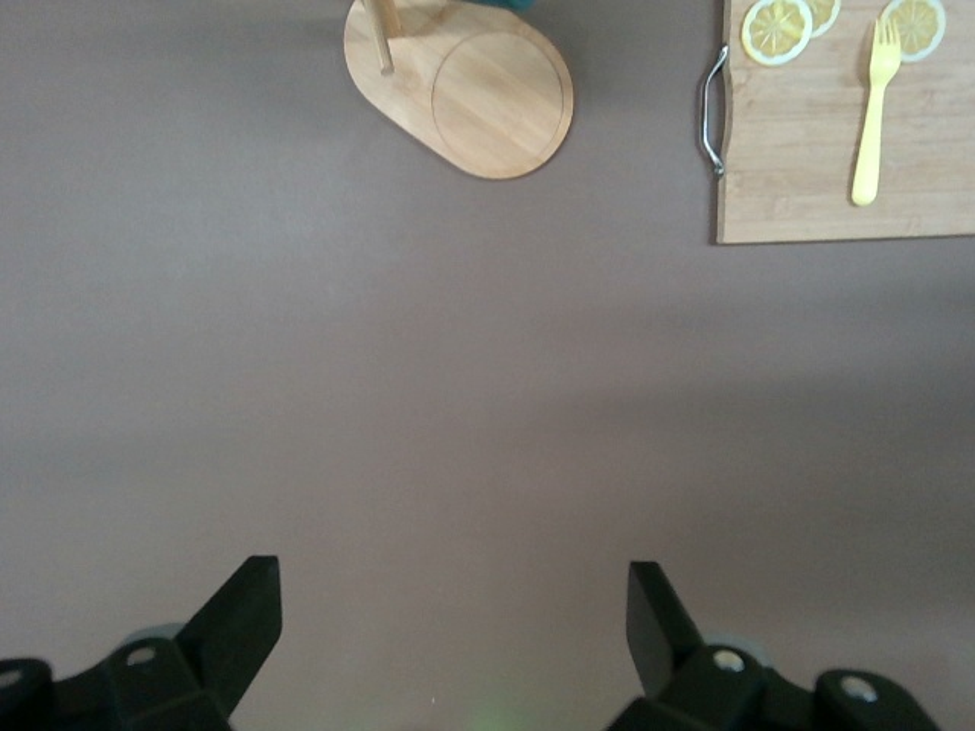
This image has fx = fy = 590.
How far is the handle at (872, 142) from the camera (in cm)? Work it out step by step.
Actual span ≈ 10.4 cm
Endpoints: (862, 206), (882, 87)
Span in pixels = √((882 − 862)² + (206 − 87)²) = 121 px
Depth = focal length × actual span ÷ span in pixels = 590 × 10.4 ÷ 121 = 50.7 cm
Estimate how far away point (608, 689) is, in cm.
66.1
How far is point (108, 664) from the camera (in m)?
0.105
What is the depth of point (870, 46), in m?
0.524
